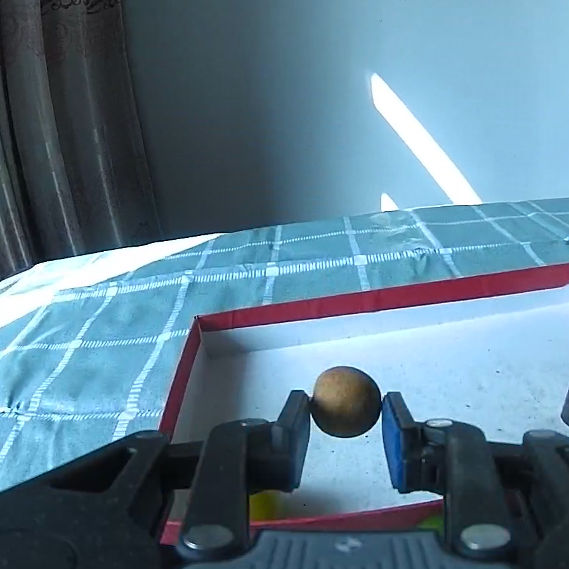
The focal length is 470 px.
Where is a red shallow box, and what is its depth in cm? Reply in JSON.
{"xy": [486, 350], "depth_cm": 32.5}
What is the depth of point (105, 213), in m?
1.105
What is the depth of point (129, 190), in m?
1.201
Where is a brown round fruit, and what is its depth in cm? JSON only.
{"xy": [346, 405], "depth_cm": 13.1}
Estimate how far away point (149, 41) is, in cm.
108.1
